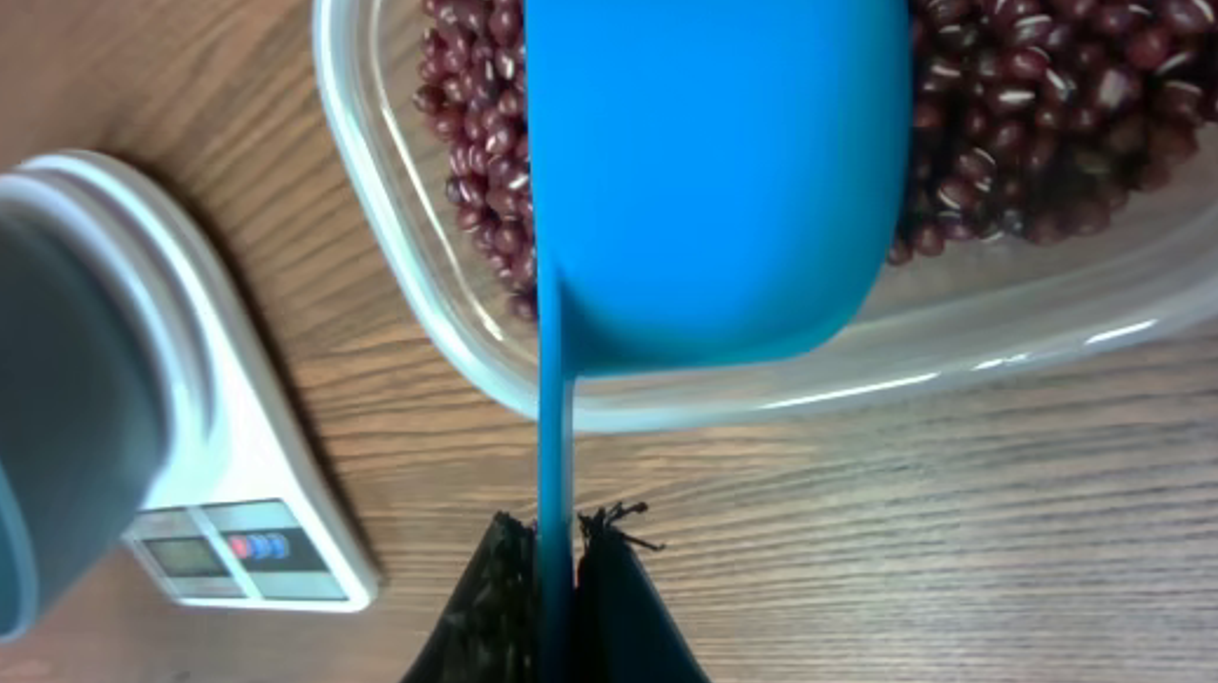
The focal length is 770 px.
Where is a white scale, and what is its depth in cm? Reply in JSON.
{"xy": [242, 541], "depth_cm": 33.2}
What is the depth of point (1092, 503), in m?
0.18
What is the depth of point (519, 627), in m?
0.07
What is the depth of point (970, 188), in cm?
13.1
